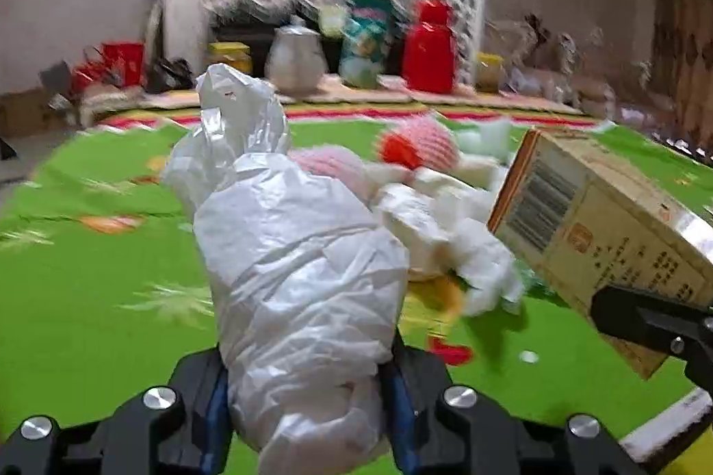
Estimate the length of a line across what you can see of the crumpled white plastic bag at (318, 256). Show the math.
Actual size ≈ 4.4 cm
Endpoints: (211, 289), (392, 235)
Size in pixels = sqrt((392 - 211)^2 + (289 - 235)^2) = 189 px
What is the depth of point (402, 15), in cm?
268.1
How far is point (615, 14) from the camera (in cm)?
362.4
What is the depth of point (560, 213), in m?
0.134
